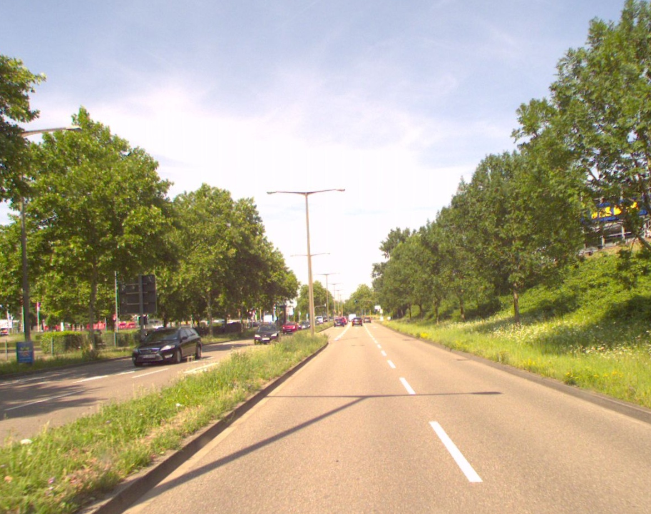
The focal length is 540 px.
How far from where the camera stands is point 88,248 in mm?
27586

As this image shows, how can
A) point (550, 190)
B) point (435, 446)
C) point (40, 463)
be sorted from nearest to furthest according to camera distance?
point (40, 463)
point (435, 446)
point (550, 190)

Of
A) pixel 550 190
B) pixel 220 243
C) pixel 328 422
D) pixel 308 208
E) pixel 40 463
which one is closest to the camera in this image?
pixel 40 463

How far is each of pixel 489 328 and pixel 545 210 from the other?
20.7 meters

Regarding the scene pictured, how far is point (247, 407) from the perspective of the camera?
9.15m

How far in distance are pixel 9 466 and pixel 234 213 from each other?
48578 millimetres

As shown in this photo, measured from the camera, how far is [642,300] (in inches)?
786

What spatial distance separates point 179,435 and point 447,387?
7.04m

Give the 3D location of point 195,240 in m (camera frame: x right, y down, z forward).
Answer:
(-11.98, -1.30, 51.16)

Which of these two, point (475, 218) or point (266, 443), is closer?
point (266, 443)

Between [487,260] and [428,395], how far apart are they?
18287 millimetres

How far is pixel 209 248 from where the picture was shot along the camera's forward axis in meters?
50.5

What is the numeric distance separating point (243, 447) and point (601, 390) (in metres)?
6.60

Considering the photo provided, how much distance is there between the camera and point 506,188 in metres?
14.9

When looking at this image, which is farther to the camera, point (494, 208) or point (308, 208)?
point (308, 208)

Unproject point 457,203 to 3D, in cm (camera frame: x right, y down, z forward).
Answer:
(708, -276, 2890)

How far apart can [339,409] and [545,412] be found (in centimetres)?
336

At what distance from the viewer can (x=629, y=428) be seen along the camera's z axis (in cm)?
685

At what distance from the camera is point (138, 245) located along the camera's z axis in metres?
28.6

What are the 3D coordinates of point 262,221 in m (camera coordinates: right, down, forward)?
(-6.28, -3.42, 56.16)

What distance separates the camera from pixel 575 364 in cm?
1126

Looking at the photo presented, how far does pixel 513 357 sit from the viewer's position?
50.1 ft
